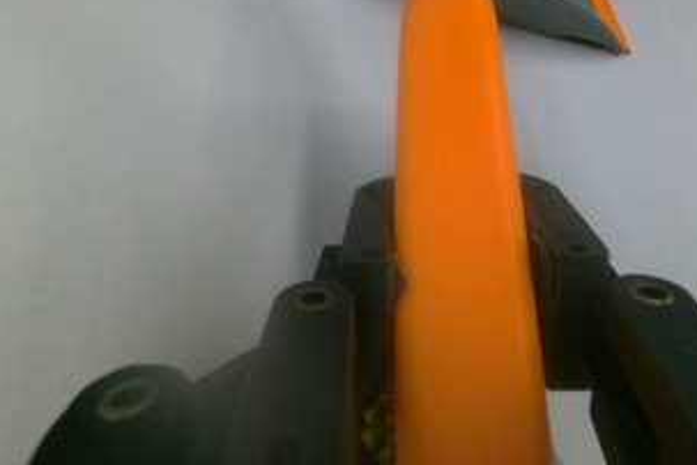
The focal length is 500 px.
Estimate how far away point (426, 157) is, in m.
0.089
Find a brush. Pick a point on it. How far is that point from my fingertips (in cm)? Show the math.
Where the fingertips would meet: at (446, 217), depth ≈ 11.2 cm
Brush: at (454, 143), depth ≈ 8.9 cm
Forward = object depth - fingertip depth = 8.9 - 11.2 = -2.3 cm
Right of the fingertips ≈ 0.0 cm
Down from the fingertips ≈ -1.4 cm
Total distance = √(forward² + right² + down²) = √((-2.3)² + 0.0² + (-1.4)²) = 2.7 cm
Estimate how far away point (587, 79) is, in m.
0.221
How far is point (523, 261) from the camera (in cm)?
8.0
